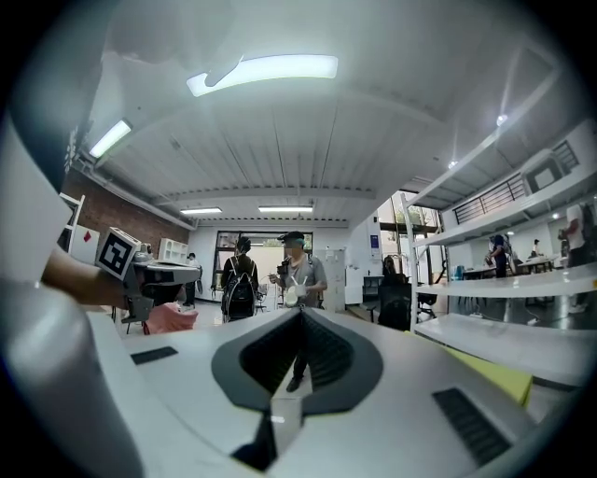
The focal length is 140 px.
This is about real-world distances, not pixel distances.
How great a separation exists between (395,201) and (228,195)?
5.568m

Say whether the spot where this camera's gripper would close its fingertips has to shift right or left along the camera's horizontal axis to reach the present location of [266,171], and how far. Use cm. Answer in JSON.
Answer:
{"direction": "left", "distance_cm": 59.6}

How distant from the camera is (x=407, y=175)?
1859mm

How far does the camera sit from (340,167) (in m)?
2.141

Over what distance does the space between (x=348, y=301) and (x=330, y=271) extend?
95.6cm

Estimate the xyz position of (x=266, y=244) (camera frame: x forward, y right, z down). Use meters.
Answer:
(4.615, -1.155, 0.119)

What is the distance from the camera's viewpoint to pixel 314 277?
1.310m

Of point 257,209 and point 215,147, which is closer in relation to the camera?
point 215,147

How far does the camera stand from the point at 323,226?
14.737 feet

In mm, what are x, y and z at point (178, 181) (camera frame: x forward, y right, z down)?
(2299, -2579, -1245)

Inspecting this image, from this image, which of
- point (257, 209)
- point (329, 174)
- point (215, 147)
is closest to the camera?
point (215, 147)

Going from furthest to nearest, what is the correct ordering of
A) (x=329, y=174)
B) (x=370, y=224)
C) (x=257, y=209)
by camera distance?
(x=370, y=224) > (x=257, y=209) > (x=329, y=174)

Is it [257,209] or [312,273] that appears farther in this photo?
[257,209]

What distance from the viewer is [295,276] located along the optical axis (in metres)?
1.310

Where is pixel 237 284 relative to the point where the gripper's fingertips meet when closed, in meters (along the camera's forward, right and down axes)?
(1.211, -0.633, 0.387)

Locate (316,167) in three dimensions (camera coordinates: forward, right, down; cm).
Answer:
(217.5, 25.9, -120.8)

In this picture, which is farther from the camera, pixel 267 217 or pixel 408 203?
pixel 267 217

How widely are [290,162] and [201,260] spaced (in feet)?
14.750

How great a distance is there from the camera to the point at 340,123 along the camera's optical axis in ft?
4.464

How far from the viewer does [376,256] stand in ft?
13.862

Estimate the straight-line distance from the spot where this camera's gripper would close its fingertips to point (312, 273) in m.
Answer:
1.226

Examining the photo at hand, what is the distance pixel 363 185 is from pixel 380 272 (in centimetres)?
291.2

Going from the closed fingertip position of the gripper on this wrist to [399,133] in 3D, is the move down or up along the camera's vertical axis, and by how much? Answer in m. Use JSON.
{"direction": "up", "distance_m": 1.433}

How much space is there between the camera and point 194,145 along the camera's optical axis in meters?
1.541

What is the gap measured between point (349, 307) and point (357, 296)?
383 mm

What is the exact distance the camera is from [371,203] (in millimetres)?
2965

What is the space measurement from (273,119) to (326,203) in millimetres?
2310
